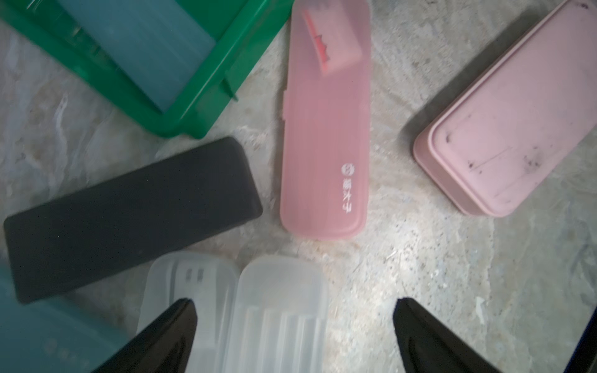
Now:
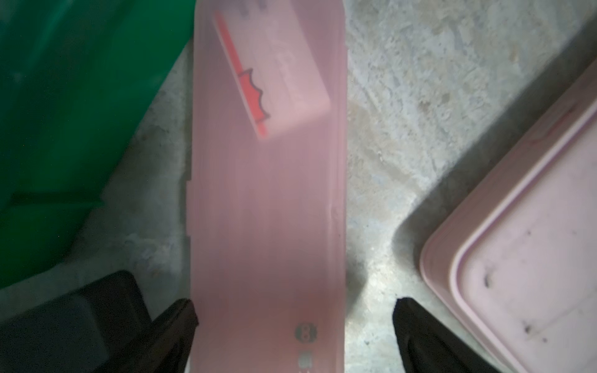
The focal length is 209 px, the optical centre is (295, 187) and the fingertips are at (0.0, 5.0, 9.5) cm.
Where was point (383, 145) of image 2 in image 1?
[391, 84]
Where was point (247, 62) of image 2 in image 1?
[319, 31]
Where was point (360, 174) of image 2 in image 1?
[377, 99]
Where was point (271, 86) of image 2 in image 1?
[331, 43]
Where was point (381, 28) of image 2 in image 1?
[389, 22]
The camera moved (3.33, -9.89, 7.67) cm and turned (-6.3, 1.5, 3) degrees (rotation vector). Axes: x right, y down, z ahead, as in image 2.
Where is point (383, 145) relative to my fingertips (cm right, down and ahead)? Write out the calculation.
Match in image 1: (391, 84)
Lens distortion: small, but non-square pixels can throw off triangulation
Depth by eye: about 11.8 cm
Right of the camera: about 5.0 cm
Down from the camera: about -2.2 cm
From the fingertips = (right, down, depth) - fingertips = (5.0, -2.2, 11.8) - (0.0, 5.0, 9.5) = (5.0, -7.2, 2.3) cm
Would the fingertips close on that exact spot? no
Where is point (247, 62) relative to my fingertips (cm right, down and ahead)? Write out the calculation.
Match in image 1: (319, 31)
Lens distortion: small, but non-square pixels can throw off triangulation
Depth by eye: about 10.7 cm
Right of the camera: about -2.4 cm
Down from the camera: about -6.0 cm
From the fingertips = (right, down, depth) - fingertips = (-2.4, -6.0, 10.7) - (0.0, 5.0, 9.5) = (-2.4, -11.0, 1.2) cm
Would the fingertips close on that exact spot? no
